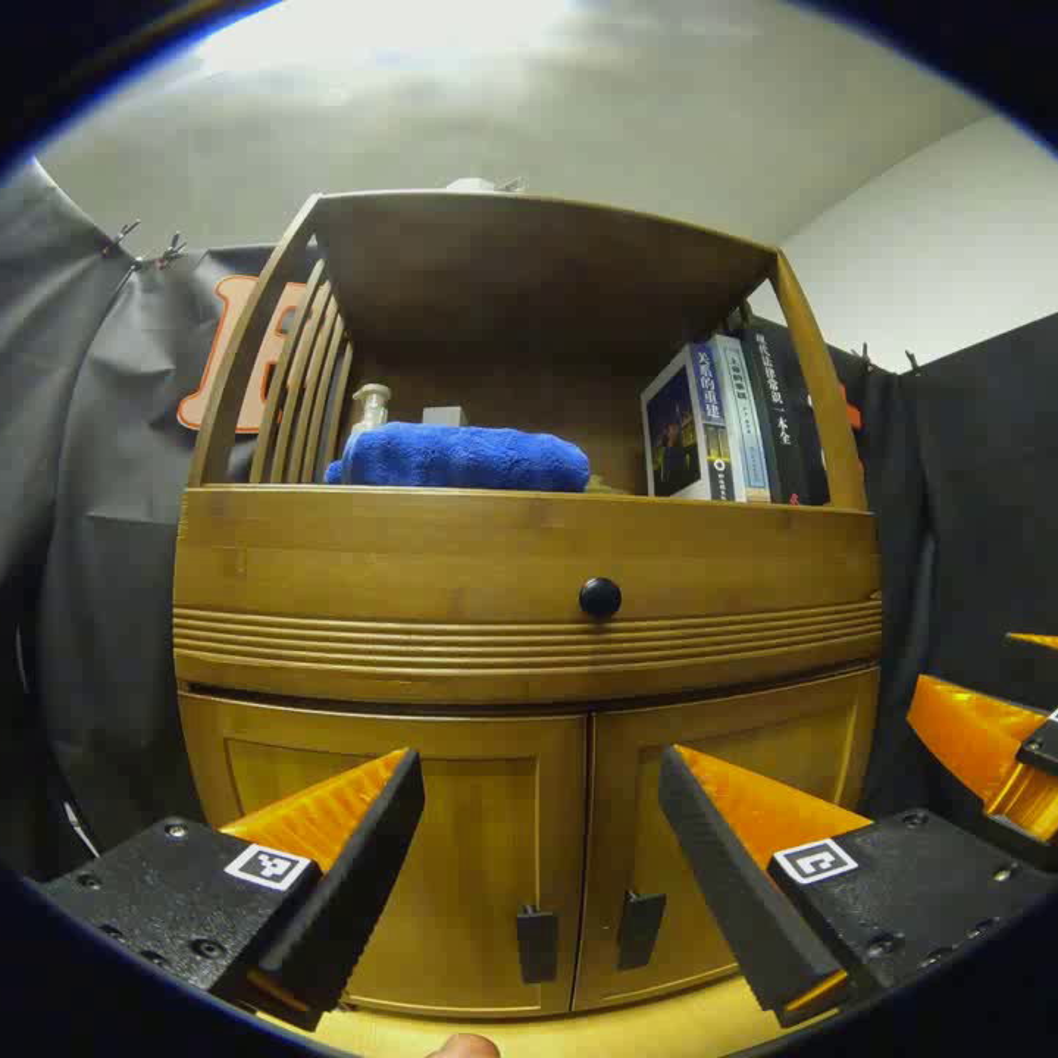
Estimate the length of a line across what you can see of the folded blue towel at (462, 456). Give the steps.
True span ≈ 17.5 cm
Opposite edges: (343, 452), (590, 461)
Span in the image = √((590 - 343)² + (461 - 452)²) = 247 px
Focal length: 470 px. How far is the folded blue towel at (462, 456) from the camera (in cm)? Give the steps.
Distance = focal length × true span / span in the image = 470 × 17.5 / 247 = 33.3 cm
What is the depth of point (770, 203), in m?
1.26
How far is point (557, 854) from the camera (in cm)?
25.1
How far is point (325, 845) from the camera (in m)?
0.08
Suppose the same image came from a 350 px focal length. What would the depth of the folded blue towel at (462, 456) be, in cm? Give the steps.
Distance = focal length × true span / span in the image = 350 × 17.5 / 247 = 24.8 cm
